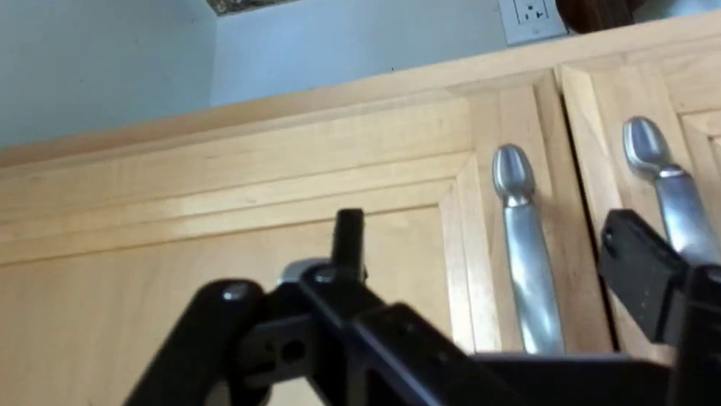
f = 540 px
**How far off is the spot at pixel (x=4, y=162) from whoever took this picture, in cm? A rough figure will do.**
33

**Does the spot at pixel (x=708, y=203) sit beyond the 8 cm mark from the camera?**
yes

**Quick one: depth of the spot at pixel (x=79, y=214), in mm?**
291

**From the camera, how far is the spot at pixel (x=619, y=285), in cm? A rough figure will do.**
15

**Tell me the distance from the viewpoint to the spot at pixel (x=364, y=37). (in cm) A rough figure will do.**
69

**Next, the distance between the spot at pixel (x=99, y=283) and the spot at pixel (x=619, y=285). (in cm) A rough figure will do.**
24

